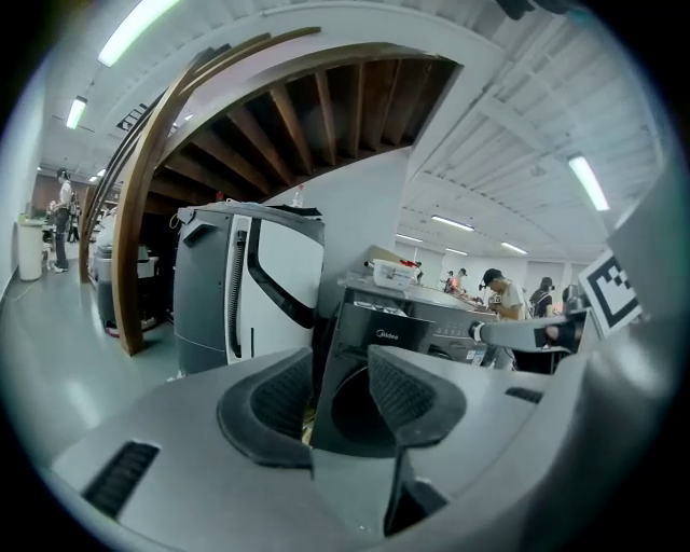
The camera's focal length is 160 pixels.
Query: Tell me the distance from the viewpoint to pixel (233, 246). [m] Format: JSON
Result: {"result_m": 0.526}
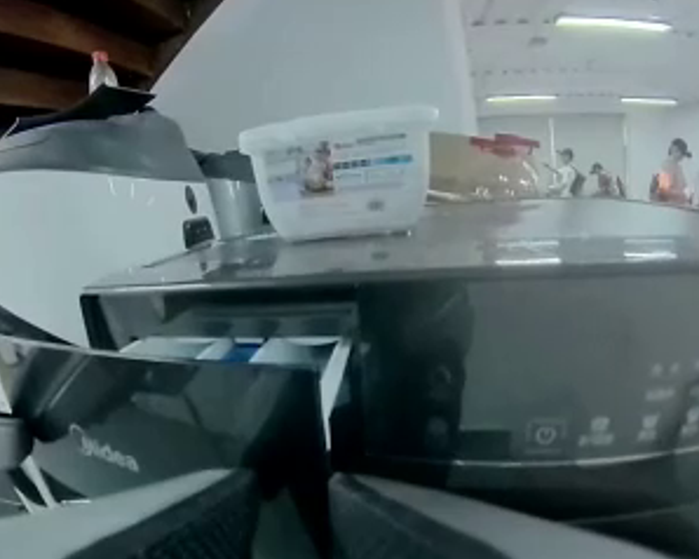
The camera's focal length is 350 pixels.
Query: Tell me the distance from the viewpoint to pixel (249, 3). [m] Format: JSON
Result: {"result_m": 1.311}
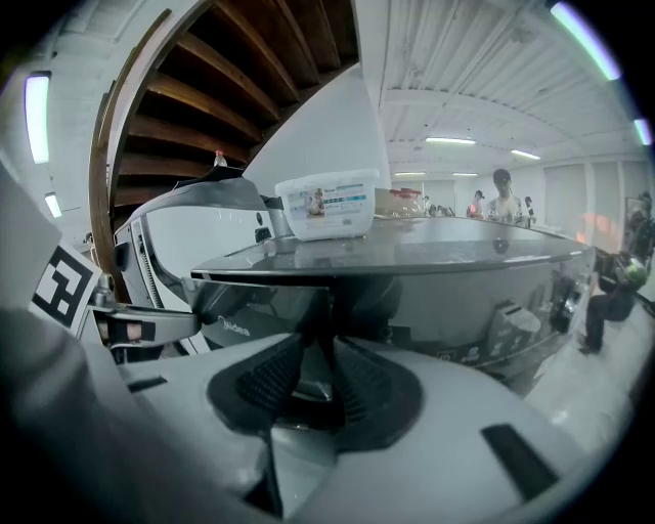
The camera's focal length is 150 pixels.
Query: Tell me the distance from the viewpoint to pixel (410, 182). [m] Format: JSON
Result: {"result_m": 3.807}
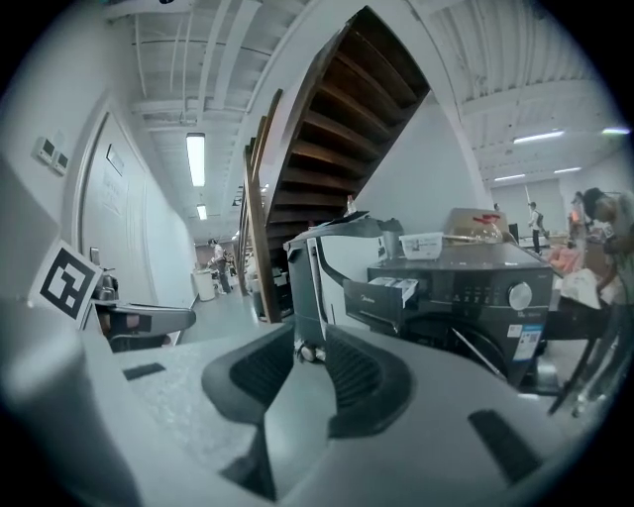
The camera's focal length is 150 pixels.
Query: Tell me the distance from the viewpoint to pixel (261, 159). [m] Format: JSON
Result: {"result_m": 1.367}
